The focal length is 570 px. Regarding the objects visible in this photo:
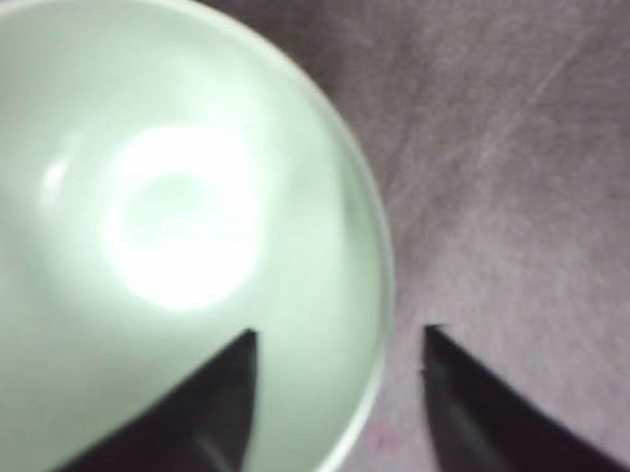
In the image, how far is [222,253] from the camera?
187 mm

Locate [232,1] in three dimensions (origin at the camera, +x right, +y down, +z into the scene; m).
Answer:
(-0.025, -0.072, 0.174)

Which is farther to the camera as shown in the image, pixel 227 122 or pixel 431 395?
pixel 227 122

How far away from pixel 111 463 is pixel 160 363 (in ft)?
0.393

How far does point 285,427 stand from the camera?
6.18 inches

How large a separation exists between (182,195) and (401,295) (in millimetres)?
77

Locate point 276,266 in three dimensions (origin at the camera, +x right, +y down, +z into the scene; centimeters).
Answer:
(-1.2, 1.0, 18.4)

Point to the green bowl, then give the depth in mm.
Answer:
[139,237], 190 mm

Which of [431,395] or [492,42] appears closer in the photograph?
[431,395]

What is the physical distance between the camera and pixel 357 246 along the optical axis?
0.161 m

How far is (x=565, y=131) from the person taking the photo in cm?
16.6

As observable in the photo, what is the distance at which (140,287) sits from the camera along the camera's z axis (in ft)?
0.630

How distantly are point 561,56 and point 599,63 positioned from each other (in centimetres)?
1.1

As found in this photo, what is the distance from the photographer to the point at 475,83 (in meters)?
0.168

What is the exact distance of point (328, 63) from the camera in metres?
0.173

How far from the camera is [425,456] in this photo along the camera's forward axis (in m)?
0.188

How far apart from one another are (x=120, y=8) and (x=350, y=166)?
6.7 cm
